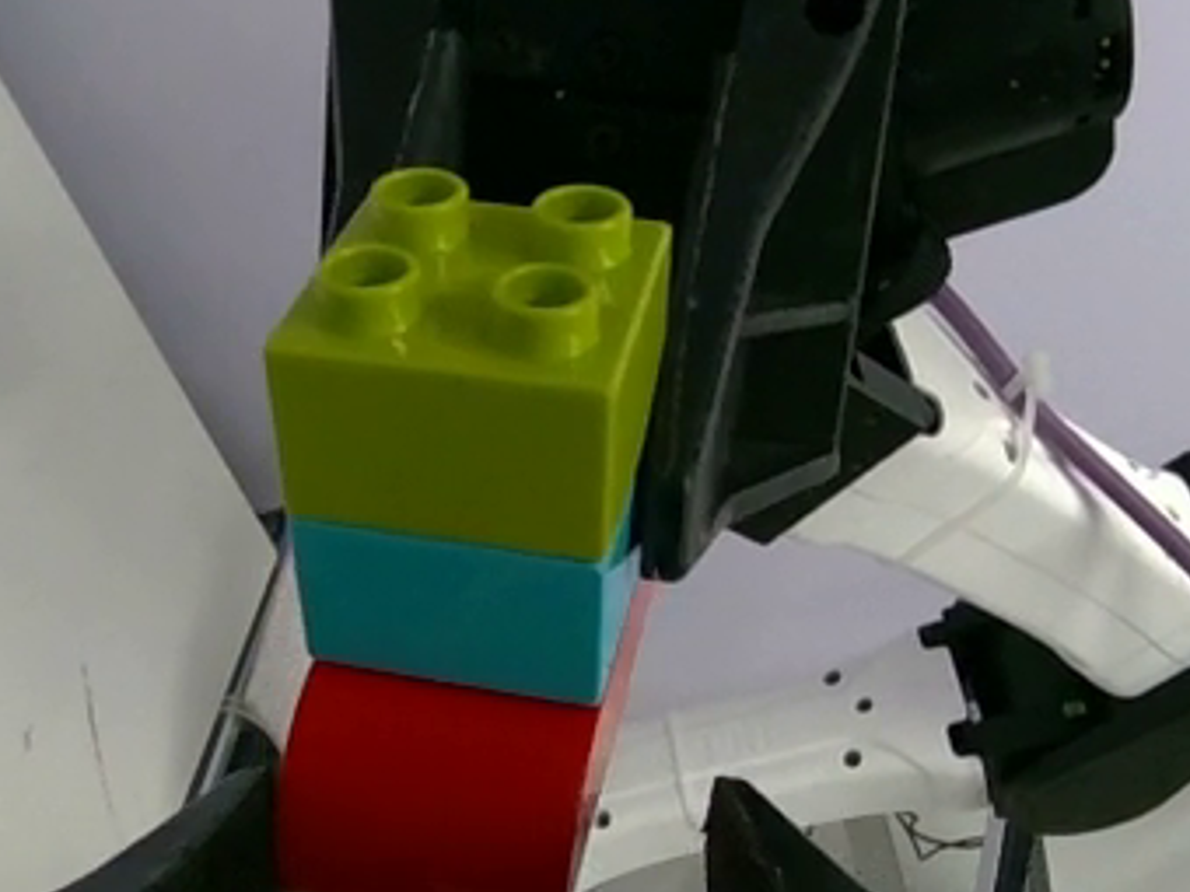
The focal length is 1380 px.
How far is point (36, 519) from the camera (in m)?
0.581
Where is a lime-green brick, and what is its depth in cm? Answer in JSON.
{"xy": [463, 362], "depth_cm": 11.7}
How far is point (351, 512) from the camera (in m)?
0.129
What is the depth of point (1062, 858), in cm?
115.3
